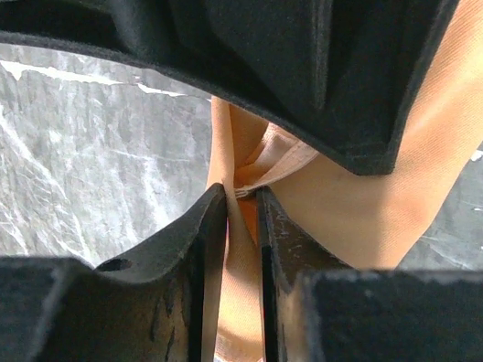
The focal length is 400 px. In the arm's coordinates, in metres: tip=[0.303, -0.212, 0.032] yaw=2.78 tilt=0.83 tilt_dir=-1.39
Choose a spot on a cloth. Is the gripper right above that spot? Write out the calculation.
Cloth: at (367, 216)
Going straight down, the gripper lands at: (240, 191)
Gap right in the picture ~ 0.044 m
Gap up in the picture ~ -0.006 m
Picture right, in the arm's axes = (cos(yaw), sin(yaw)) = (cos(2.78), sin(2.78)) = (-0.935, 0.354)
Picture up, in the arm's axes = (-sin(yaw), cos(yaw)) = (-0.354, -0.935)
Move = gap right * picture right + gap up * picture up = 0.044 * (-0.935, 0.354) + (-0.006) * (-0.354, -0.935) = (-0.039, 0.021) m
New position = tip + move = (0.303, -0.212) + (-0.039, 0.021) = (0.264, -0.191) m
Distance to move = sqrt((-0.039)**2 + 0.021**2) = 0.044 m
Lined up (within 0.02 m)? 0.044 >= 0.02, so no
